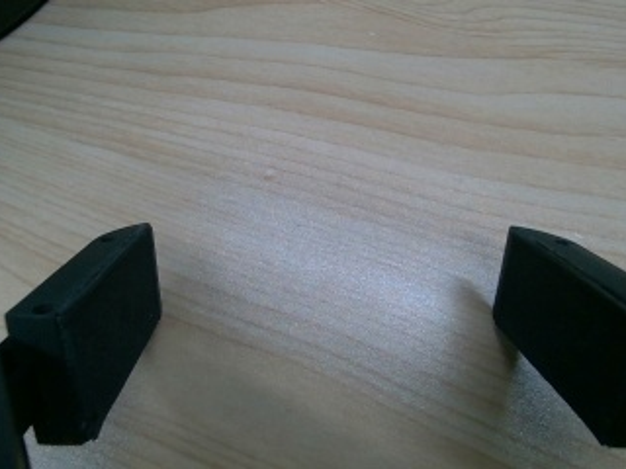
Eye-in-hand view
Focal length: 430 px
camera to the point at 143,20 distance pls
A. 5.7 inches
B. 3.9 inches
A
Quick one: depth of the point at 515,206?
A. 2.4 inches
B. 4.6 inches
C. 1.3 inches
B
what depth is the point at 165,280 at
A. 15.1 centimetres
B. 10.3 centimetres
B
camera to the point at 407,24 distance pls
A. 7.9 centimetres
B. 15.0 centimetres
B
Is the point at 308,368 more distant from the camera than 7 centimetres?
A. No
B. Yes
B
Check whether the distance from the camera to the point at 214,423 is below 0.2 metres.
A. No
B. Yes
B
